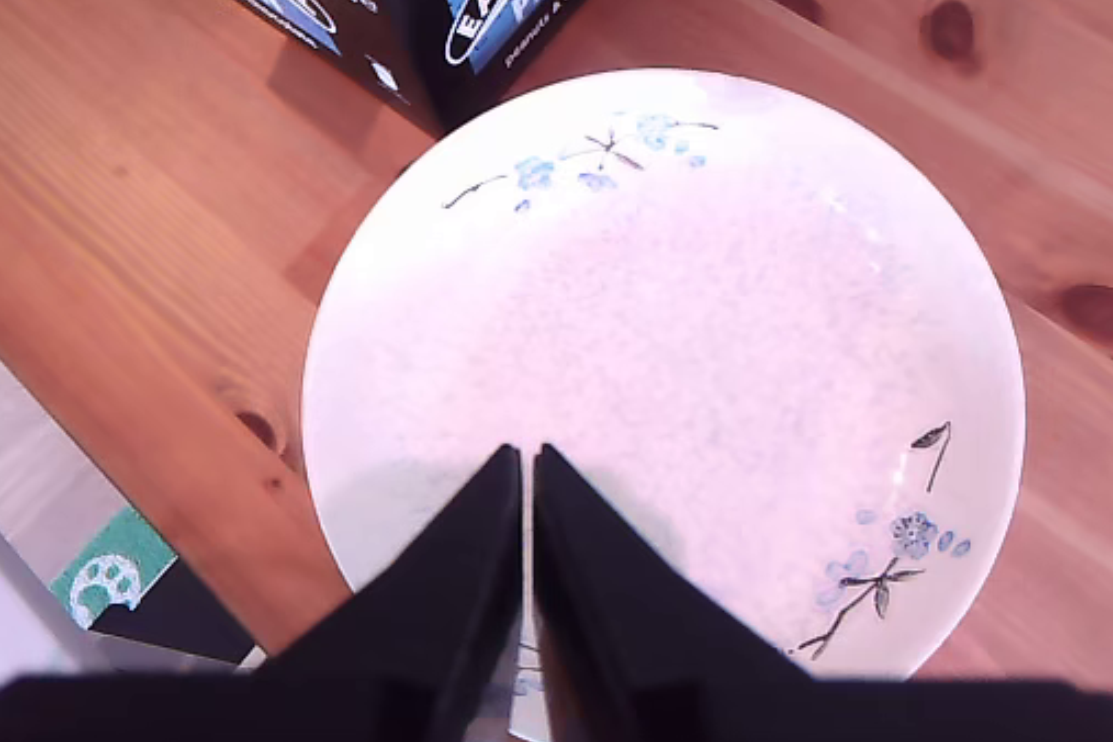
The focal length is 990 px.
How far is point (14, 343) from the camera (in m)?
0.353
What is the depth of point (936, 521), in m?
0.258
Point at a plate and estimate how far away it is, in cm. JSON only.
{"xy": [679, 277], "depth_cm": 30.8}
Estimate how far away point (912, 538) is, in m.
0.261
